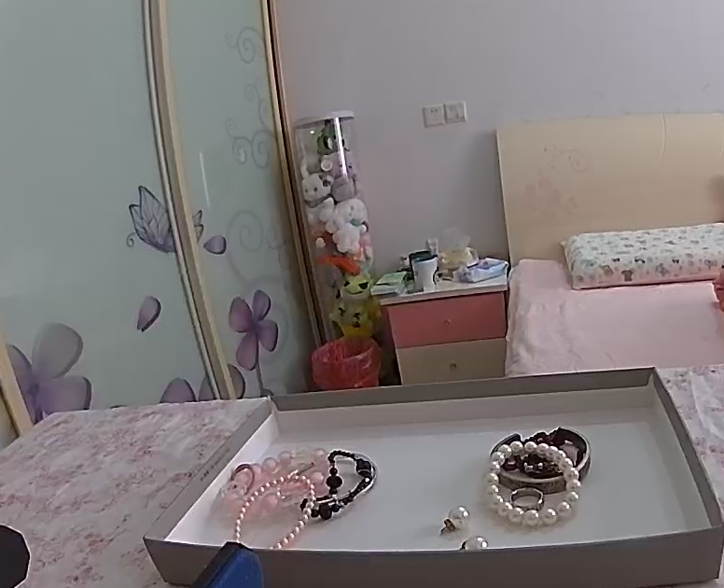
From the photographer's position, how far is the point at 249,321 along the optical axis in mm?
2031

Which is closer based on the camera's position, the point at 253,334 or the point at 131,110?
the point at 131,110

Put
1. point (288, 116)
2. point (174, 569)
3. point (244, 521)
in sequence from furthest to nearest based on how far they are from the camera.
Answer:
1. point (288, 116)
2. point (244, 521)
3. point (174, 569)

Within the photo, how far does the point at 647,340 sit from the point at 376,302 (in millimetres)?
1181

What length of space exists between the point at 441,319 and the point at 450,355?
0.14 meters

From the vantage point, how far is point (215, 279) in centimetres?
185.8

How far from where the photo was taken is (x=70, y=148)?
1.28m

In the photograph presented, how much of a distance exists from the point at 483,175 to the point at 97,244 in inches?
59.97

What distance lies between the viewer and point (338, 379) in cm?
214.2

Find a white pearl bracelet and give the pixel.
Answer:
(531,494)

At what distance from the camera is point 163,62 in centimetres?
159.2

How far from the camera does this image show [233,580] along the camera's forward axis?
0.315 feet

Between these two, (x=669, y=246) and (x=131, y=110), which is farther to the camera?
(x=669, y=246)

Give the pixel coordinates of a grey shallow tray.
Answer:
(428, 576)

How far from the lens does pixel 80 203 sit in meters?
1.31

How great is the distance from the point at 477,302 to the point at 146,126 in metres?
1.28

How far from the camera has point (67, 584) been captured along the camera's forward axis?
33.2 cm

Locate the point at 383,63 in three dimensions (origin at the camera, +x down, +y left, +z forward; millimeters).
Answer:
(-963, -50, 2288)

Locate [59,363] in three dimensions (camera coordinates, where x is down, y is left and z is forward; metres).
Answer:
(0.128, 0.705, 1.187)

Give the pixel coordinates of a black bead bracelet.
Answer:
(347, 485)
